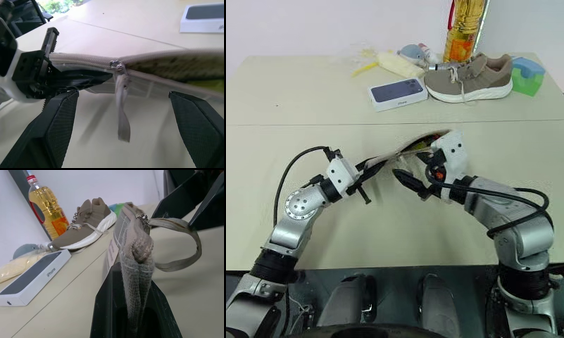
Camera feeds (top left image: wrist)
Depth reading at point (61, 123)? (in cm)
around 7.0 cm
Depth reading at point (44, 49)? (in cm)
around 17.1 cm
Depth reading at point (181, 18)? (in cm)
around 32.9 cm
